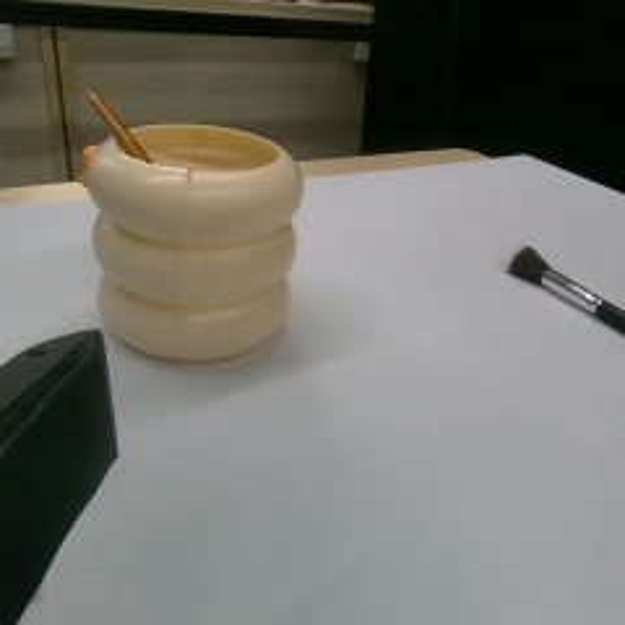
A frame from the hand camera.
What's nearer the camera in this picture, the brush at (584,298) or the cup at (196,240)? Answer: Closer: the cup
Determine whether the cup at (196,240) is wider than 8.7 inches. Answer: No
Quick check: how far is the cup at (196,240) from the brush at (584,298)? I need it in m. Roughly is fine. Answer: It comes to 0.27 metres.
